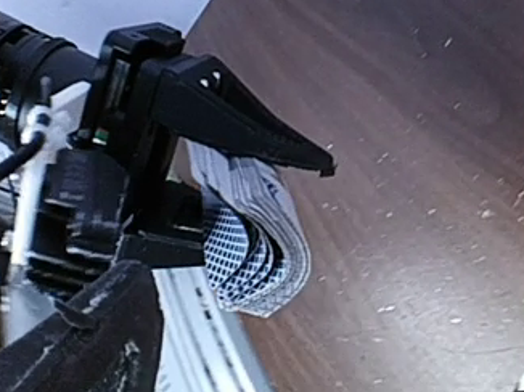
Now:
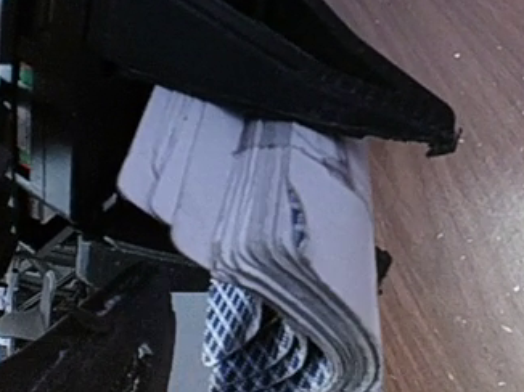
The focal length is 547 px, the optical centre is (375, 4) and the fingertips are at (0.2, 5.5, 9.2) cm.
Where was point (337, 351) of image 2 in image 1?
[289, 252]
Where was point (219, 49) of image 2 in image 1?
[221, 123]
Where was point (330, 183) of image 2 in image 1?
[277, 181]
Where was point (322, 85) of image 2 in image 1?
[267, 139]
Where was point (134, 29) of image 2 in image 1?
[177, 111]
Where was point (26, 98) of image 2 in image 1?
[97, 147]
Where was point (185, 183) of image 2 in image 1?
[216, 179]
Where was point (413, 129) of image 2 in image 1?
[313, 162]
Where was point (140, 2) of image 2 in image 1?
[183, 96]
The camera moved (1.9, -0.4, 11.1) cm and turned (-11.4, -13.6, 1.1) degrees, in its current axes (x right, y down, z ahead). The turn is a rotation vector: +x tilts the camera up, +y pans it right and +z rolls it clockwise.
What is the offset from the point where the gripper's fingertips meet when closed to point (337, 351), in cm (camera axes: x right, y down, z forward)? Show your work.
Same point in image 1: (289, 252)
Lens distortion: noticeable, but triangulation still works here
Corrected for the turn = (289, 252) rotated by (11.4, 13.6, -1.1) degrees = (425, 129)
Shift in y = 129 - 351 = -222 px
Pixels from centre = 129 - 4 = 125 px
Depth = (focal length * move down - pixels from centre * move ahead) / shift = (547 * (-0.4) - 125 * 11.1) / (-222) = (-218.8 - 1387.5) / (-222) = -1606.3 / (-222) = 7.2 cm
Right of the camera ≈ -0.6 cm
Down from the camera ≈ 5.3 cm
Offset = (right, down, depth) - fingertips = (-0.6, 5.3, 7.2) - (0.2, 5.5, 9.2) = (-0.8, -0.2, -2.0) cm
Between the fingers? yes
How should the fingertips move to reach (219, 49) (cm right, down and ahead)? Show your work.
Same point in image 1: (221, 123)
Lens distortion: small
Corrected for the turn = (221, 123) rotated by (11.4, 13.6, -1.1) degrees = (358, 11)
Shift in x = 358 - 219 = 139 px
Pixels from centre = 358 - 375 = -17 px
Depth = (focal length * move right - pixels from centre * move ahead) / shift = (547 * 1.9 - (-17) * 11.1) / 139 = (1039.3 - (-188.7)) / 139 = 1228 / 139 = 8.8 cm
Right of the camera = (x - centre x) * depth / focal length = (219 - 375) * 8.8 / 547 = -2.5 cm
Down from the camera = (y - centre y) * depth / focal length = (49 - 4) * 8.8 / 547 = 0.7 cm
Offset = (right, down, depth) - fingertips = (-2.5, 0.7, 8.8) - (0.2, 5.5, 9.2) = (-2.7, -4.8, -0.4) cm
Between the fingers? no
